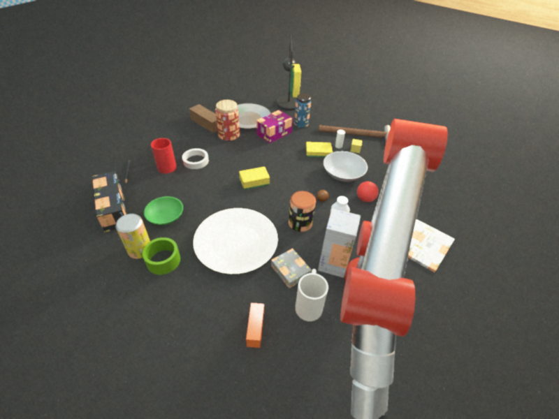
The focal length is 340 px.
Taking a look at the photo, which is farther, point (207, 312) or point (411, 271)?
point (411, 271)

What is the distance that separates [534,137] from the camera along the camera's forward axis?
1478 millimetres

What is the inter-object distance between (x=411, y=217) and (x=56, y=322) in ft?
2.776

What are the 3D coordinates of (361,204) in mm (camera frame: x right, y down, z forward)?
(276, -18, 1158)

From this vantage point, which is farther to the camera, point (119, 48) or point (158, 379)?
point (119, 48)

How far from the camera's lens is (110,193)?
105.2cm

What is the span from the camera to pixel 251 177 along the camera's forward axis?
46.30 inches

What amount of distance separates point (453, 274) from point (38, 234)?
1.212 metres

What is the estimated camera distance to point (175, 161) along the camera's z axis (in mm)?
1240

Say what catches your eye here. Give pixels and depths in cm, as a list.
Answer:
- bowl (345,166): 128.8 cm
- mug (313,290): 87.7 cm
- block (255,325): 80.4 cm
- plate (235,241): 102.4 cm

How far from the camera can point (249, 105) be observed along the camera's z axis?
155.3 cm

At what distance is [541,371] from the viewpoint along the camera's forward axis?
0.794 meters

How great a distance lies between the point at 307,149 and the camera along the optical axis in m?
1.318

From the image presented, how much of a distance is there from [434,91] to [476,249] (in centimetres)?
103.1

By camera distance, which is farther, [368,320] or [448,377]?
[448,377]

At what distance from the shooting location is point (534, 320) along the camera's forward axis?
88.3cm

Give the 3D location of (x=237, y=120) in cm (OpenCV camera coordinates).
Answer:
(-16.5, -34.7, 134.0)

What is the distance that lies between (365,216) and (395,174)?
529 mm
